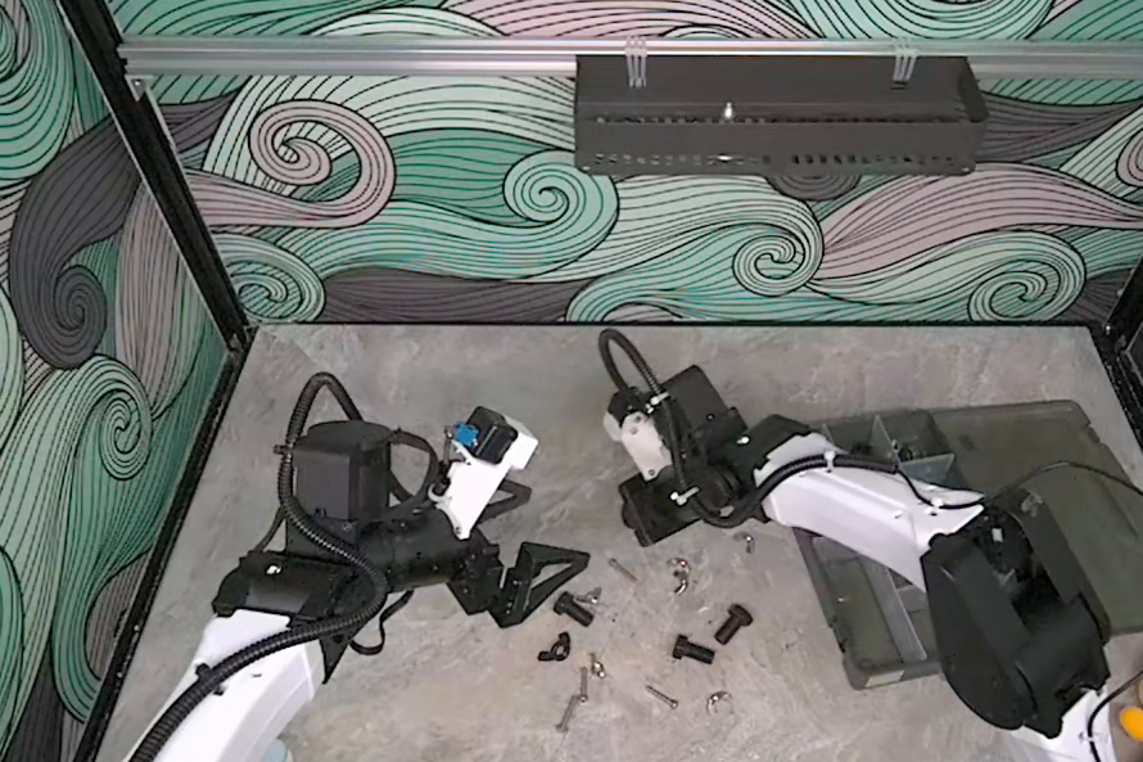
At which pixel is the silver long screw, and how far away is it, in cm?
(584, 672), 92.9 cm
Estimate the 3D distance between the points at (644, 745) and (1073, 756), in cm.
41.3
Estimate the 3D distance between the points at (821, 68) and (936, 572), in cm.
60.3
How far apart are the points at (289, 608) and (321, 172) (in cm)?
69.2
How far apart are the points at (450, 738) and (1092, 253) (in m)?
0.967
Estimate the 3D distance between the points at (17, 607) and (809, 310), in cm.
95.1
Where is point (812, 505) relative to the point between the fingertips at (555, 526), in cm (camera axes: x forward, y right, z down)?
-9.5, 19.7, -2.8
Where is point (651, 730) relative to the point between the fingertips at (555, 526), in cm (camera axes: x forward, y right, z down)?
11.2, 8.2, 21.0
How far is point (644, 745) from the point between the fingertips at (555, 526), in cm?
25.7
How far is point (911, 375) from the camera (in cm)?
118.5
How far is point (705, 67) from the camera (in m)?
0.958
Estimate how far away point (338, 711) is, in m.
0.908
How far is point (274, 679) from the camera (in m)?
0.523
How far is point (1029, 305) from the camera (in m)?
1.256
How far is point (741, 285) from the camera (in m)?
1.233
